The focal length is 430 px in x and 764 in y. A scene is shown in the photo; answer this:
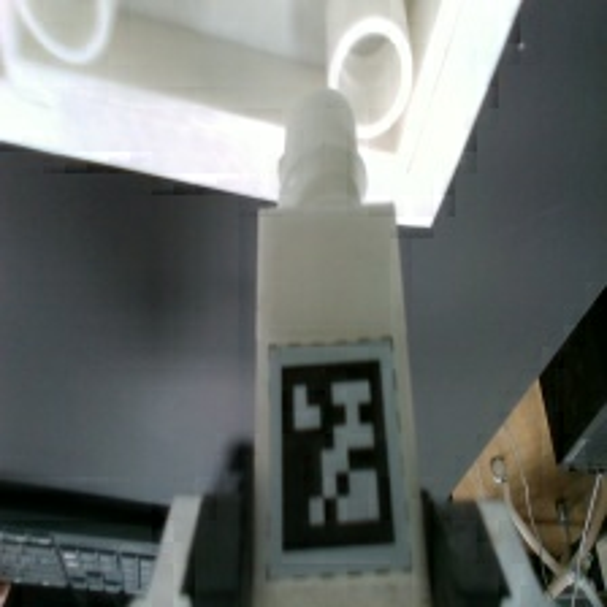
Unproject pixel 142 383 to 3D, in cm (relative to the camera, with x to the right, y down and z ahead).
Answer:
(-12.9, 3.7, 33.4)

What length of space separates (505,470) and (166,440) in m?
2.119

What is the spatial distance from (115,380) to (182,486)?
12.4 cm

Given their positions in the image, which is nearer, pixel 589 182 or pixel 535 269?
pixel 589 182

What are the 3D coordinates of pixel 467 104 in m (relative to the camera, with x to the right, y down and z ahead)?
(0.065, -0.045, 0.175)

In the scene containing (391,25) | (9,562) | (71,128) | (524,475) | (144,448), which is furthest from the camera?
(524,475)

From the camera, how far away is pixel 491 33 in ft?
0.525

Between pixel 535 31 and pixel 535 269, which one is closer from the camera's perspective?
pixel 535 31

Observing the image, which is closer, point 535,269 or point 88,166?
point 88,166

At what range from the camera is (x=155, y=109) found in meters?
0.175

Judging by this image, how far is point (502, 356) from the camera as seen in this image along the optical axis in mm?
327

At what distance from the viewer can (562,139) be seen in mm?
226

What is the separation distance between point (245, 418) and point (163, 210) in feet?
0.494

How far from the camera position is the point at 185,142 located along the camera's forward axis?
18.2 centimetres

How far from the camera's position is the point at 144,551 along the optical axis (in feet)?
1.518

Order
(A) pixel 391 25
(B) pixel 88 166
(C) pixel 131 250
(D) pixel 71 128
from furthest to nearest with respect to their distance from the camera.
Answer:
(C) pixel 131 250 > (B) pixel 88 166 > (D) pixel 71 128 > (A) pixel 391 25

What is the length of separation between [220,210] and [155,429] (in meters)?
0.176

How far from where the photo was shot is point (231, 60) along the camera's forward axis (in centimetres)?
18.6

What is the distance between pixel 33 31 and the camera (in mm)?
156

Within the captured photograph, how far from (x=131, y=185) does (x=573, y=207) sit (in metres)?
0.252

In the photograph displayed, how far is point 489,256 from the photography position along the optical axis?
0.885 ft

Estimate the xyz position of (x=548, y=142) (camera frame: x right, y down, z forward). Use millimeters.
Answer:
(127, -46, 226)

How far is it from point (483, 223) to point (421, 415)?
0.465 feet
